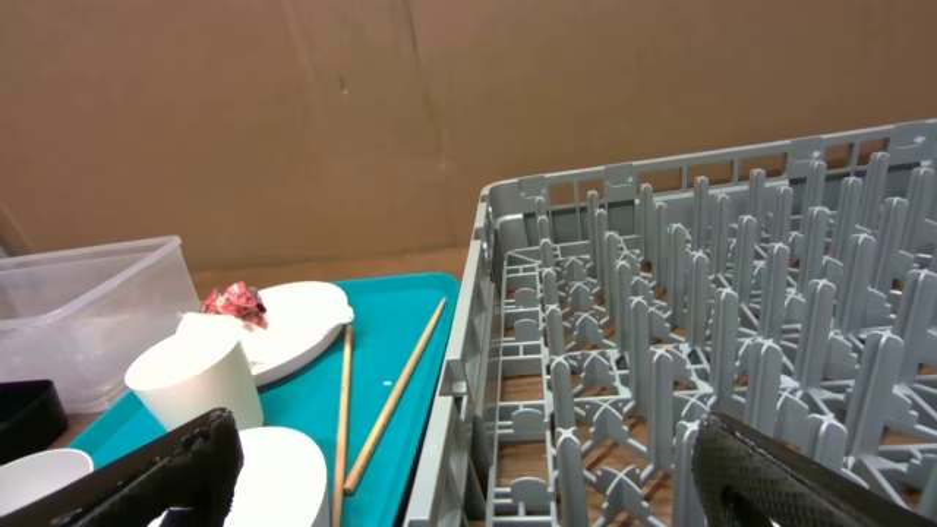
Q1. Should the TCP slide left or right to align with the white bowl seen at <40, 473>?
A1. left

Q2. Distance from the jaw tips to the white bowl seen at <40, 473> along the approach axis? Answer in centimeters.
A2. about 16.6 cm

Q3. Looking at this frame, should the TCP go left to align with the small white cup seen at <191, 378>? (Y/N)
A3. Y

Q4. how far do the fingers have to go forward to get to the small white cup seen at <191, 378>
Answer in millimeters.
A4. about 179 mm

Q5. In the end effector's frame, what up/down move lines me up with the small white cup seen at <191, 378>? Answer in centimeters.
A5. 12.9 cm down

